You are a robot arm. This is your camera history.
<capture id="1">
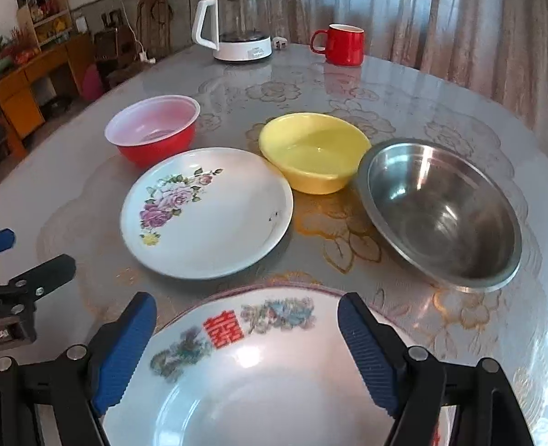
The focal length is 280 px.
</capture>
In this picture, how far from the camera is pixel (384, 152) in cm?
That's 25.1 centimetres.

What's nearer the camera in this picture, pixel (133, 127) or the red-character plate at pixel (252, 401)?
That's the red-character plate at pixel (252, 401).

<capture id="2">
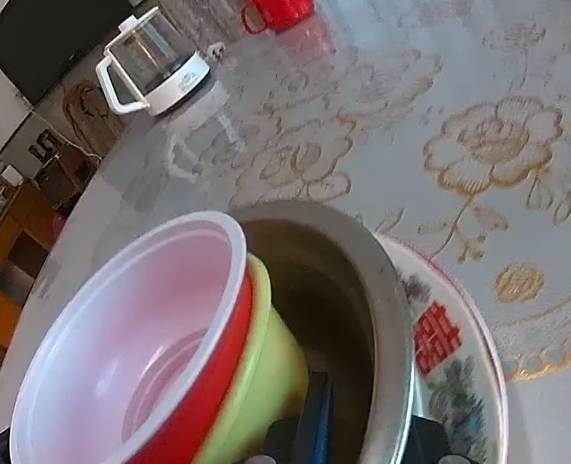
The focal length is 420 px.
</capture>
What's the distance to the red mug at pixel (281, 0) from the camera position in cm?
I'd say 61.9 centimetres.

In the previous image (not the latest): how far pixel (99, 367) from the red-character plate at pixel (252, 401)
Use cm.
The distance is about 12.5 centimetres.

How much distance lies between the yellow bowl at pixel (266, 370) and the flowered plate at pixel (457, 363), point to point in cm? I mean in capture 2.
~6.1 centimetres

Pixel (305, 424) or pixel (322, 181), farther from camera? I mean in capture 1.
Pixel (322, 181), by depth.

